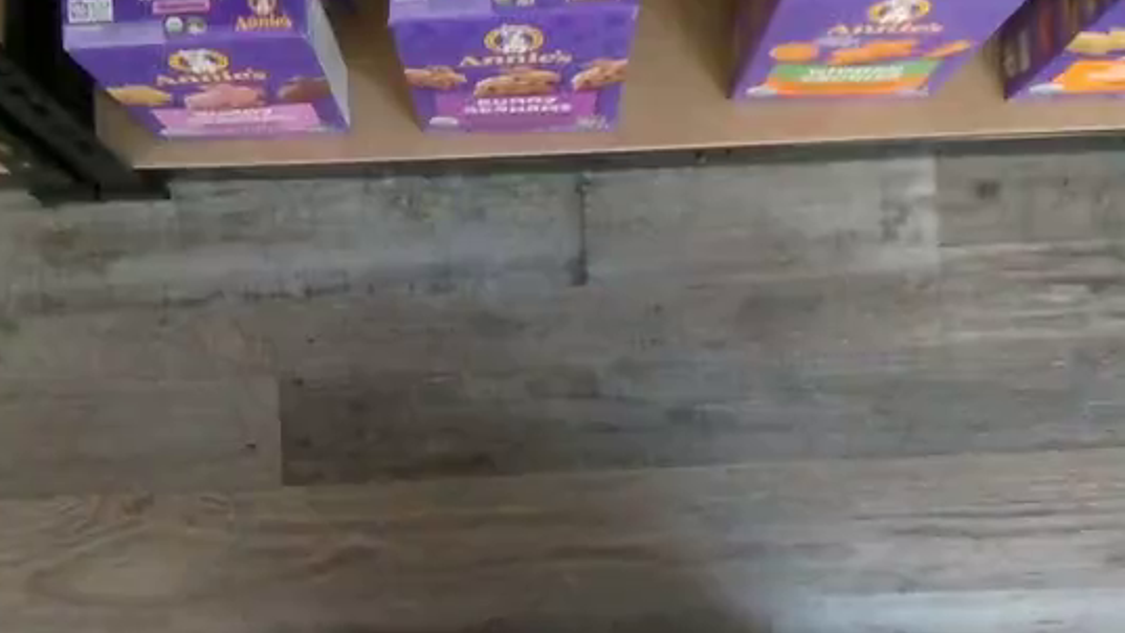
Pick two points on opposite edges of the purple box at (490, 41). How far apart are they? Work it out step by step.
Physical size: about 13.8 cm
Edge pixels: (394, 41), (631, 41)
Apparent size = 631 - 394 = 237 px
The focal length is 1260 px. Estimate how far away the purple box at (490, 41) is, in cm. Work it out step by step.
Depth = focal length * physical size / apparent size = 1260 * 13.8 / 237 = 73.4 cm
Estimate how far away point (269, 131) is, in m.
0.89
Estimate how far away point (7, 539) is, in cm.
97.8
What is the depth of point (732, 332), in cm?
95.5
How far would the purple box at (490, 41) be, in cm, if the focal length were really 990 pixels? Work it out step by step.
Depth = focal length * physical size / apparent size = 990 * 13.8 / 237 = 57.6 cm
